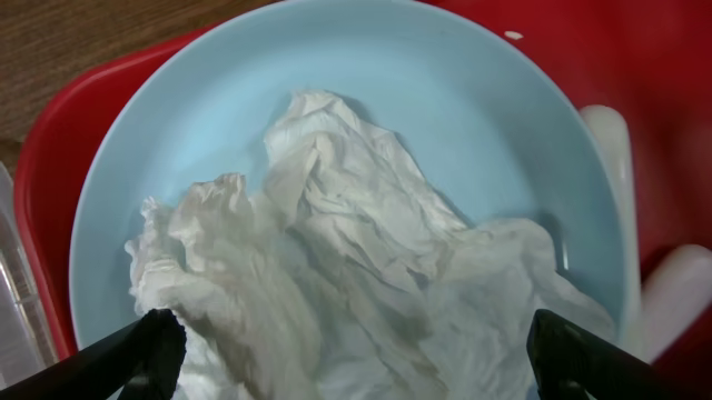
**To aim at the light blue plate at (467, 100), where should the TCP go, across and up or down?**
Jog 4.3 centimetres right and 4.6 centimetres up.

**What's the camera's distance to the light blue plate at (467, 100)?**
Roughly 13.6 centimetres.

